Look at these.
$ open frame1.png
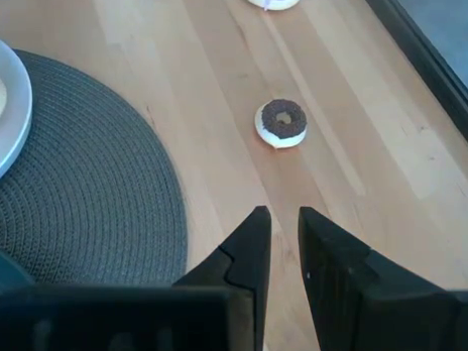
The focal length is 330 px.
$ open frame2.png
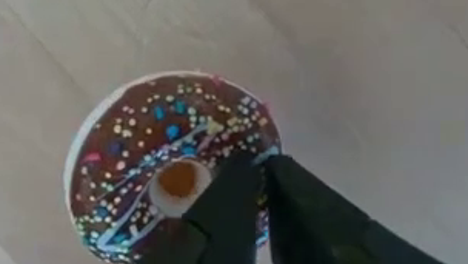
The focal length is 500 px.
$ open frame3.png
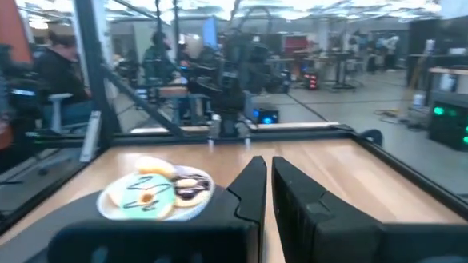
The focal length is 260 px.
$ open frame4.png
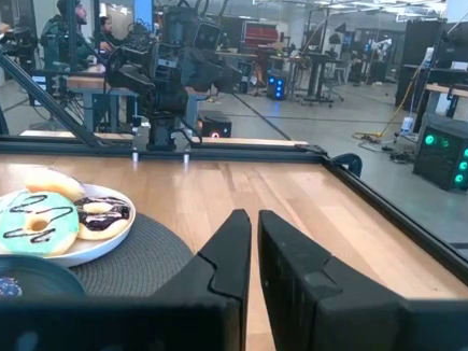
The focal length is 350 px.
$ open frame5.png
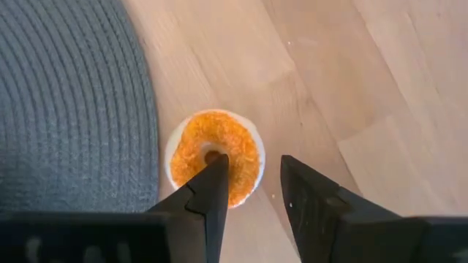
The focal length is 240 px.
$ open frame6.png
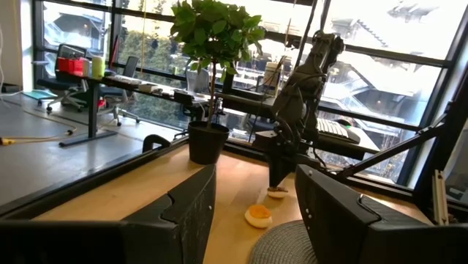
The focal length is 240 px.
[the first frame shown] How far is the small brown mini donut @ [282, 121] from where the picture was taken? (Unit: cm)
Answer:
31 centimeters
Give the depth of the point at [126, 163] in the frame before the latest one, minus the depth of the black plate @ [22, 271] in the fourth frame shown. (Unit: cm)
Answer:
-20 centimeters
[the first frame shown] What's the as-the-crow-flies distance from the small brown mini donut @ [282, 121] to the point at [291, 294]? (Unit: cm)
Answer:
15 centimeters
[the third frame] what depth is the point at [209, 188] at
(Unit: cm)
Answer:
46 centimeters
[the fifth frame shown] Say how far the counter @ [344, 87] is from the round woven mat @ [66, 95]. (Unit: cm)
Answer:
16 centimeters
